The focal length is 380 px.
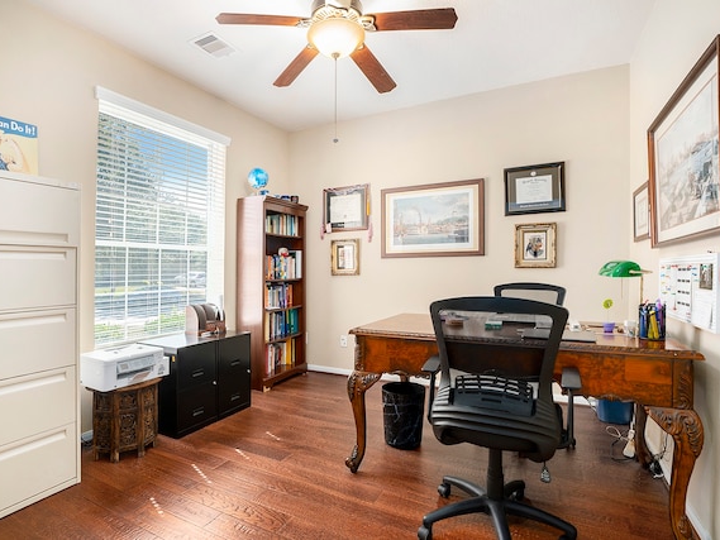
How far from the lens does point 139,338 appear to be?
293 centimetres

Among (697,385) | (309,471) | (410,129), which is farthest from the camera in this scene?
(410,129)

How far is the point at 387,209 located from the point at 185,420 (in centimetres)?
266

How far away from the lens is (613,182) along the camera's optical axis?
3199 mm

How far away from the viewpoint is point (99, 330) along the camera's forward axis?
2.64 meters

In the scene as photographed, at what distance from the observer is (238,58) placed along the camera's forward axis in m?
2.95

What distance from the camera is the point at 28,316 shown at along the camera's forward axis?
71.6 inches

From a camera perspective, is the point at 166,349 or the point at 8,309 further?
the point at 166,349

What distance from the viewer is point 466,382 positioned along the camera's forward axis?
1600 mm

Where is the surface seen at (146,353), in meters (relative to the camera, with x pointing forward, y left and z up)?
(2.37, 1.36, -0.53)

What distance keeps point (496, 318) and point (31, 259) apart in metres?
2.46

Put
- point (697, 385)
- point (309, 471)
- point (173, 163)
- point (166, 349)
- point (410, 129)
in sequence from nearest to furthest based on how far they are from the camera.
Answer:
point (697, 385), point (309, 471), point (166, 349), point (173, 163), point (410, 129)

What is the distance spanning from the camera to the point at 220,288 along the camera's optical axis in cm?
361

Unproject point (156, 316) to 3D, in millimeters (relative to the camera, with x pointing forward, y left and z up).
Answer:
(3064, 1678, -386)

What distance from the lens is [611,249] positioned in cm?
320

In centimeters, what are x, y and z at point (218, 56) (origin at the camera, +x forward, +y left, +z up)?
(291, 110, 166)

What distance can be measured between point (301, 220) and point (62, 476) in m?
3.08

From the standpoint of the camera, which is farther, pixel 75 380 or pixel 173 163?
pixel 173 163

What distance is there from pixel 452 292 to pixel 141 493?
9.44 ft

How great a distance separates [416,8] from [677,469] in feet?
8.97

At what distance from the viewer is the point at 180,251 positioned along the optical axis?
328 cm

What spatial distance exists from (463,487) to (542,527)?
0.35 m

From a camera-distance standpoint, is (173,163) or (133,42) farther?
(173,163)
